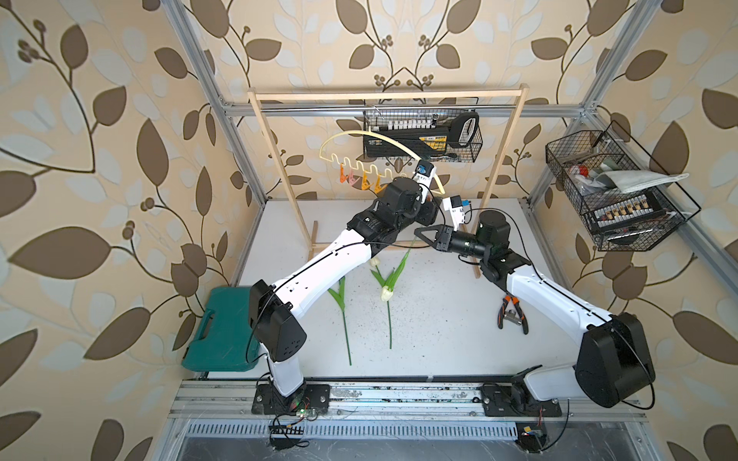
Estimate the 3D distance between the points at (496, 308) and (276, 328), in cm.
72.5
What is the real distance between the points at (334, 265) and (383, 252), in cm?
11.9
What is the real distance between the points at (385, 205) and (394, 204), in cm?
2.5
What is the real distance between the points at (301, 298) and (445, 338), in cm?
56.9
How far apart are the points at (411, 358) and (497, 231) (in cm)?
46.8
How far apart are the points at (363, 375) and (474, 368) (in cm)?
31.8
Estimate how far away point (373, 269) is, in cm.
100.9
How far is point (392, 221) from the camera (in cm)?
56.4
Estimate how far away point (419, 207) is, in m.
0.645
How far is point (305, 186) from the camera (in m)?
1.205
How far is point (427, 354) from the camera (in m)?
0.844
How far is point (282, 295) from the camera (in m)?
0.460
